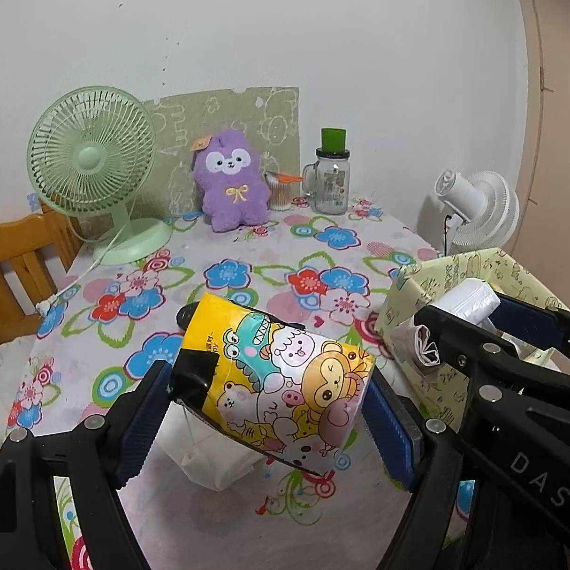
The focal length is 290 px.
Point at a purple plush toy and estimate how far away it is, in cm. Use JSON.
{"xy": [232, 181], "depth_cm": 53.0}
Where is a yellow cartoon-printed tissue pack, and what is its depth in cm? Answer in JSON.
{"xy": [284, 383], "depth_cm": 9.6}
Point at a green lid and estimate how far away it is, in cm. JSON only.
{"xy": [333, 140], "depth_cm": 51.7}
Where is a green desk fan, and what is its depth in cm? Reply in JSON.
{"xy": [91, 157], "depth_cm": 33.3}
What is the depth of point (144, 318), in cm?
36.9
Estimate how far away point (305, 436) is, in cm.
9.2
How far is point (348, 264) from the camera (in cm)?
44.6
